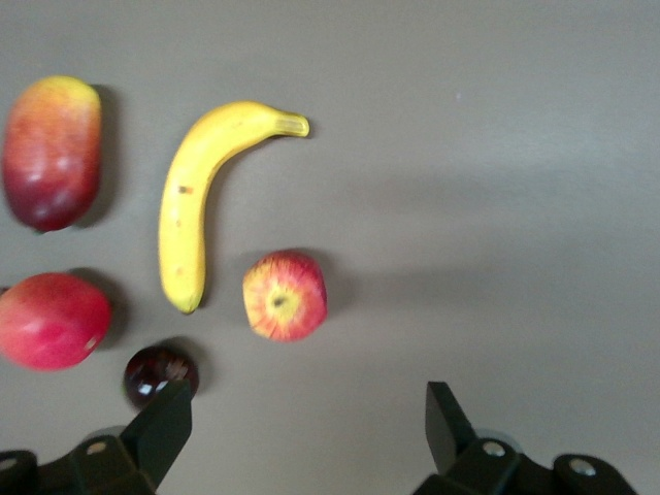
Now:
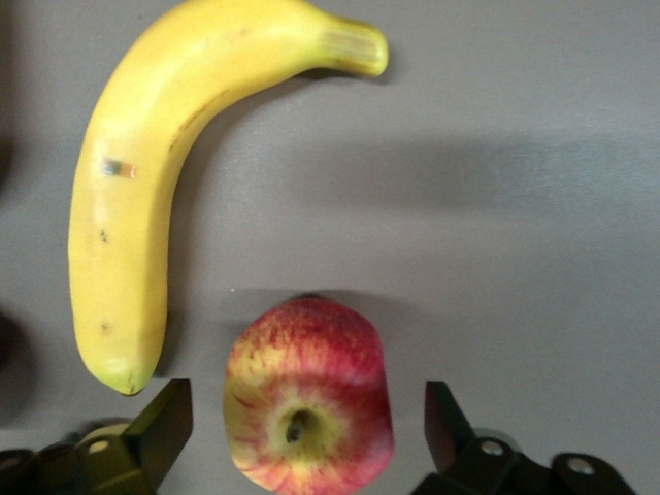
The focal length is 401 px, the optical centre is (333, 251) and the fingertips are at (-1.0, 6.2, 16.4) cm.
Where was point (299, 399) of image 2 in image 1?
[278, 286]
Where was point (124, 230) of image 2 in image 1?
[188, 219]
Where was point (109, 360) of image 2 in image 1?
[180, 289]
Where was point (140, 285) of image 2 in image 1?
[196, 247]
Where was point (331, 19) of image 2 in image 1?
[280, 113]
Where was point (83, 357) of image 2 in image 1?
[166, 289]
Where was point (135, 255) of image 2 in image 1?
[193, 231]
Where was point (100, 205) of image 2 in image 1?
[176, 208]
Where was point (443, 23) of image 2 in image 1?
[336, 107]
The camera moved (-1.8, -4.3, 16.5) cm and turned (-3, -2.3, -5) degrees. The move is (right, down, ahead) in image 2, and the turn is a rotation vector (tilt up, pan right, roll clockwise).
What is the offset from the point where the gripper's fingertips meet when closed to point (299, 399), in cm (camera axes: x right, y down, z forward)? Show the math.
Match in image 1: (278, 286)
Lens distortion: small
With the camera's turn undone = (278, 286) rotated by (3, 2.3, 5) degrees = (293, 261)
Parallax in y = 261 − 399 = -138 px
Pixels from centre = 261 − 251 = 10 px
Depth = (focal length × move down − pixels from centre × move ahead) ÷ parallax = (401 × (-4.3) − 10 × 16.5) ÷ (-138) = (-1724.3 − 165) ÷ (-138) = -1889.3 ÷ (-138) = 13.7 cm
Right of the camera = (x − centre x) × depth ÷ focal length = (299 − 333) × 13.7 ÷ 401 = -1.2 cm
Down from the camera = (y − centre y) × depth ÷ focal length = (399 − 251) × 13.7 ÷ 401 = 5.1 cm
From the fingertips = (right, down, depth) − fingertips = (-1.2, 5.1, 13.7) − (-1.0, 6.2, 16.4) = (-0.2, -1.1, -2.7) cm
Between the fingers? maybe
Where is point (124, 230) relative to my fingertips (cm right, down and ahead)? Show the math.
Match in image 1: (188, 219)
Lens distortion: small
With the camera's turn undone = (188, 219) rotated by (3, 2.3, 5) degrees = (209, 187)
Parallax in x = 209 − 124 = 85 px
Pixels from centre = 209 − 333 = -124 px
Depth = (focal length × move right − pixels from centre × move ahead) ÷ parallax = (401 × (-1.8) − (-124) × 16.5) ÷ 85 = (-721.8 − (-2046)) ÷ 85 = 1324.2 ÷ 85 = 15.6 cm
Right of the camera = (x − centre x) × depth ÷ focal length = (124 − 333) × 15.6 ÷ 401 = -8.1 cm
Down from the camera = (y − centre y) × depth ÷ focal length = (230 − 251) × 15.6 ÷ 401 = -0.8 cm
From the fingertips = (right, down, depth) − fingertips = (-8.1, -0.8, 15.6) − (-1.0, 6.2, 16.4) = (-7.1, -7.0, -0.8) cm
Between the fingers? no
